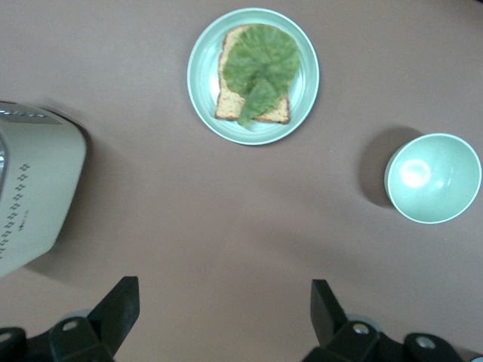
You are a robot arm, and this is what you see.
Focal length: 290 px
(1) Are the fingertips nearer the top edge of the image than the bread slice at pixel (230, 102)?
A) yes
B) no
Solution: B) no
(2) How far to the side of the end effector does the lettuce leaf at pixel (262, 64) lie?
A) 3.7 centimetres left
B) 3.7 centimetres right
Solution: B) 3.7 centimetres right
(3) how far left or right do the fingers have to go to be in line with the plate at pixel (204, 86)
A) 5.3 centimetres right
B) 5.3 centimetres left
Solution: B) 5.3 centimetres left
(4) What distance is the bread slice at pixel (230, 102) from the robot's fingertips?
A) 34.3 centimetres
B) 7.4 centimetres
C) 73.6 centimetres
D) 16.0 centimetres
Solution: A) 34.3 centimetres
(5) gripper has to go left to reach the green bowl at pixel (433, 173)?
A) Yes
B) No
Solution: B) No
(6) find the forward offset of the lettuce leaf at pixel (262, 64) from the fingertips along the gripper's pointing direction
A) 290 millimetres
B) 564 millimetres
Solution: A) 290 millimetres
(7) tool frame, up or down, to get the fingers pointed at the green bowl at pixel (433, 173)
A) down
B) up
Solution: B) up
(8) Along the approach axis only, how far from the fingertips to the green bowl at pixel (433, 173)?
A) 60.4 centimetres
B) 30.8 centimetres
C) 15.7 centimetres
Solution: B) 30.8 centimetres
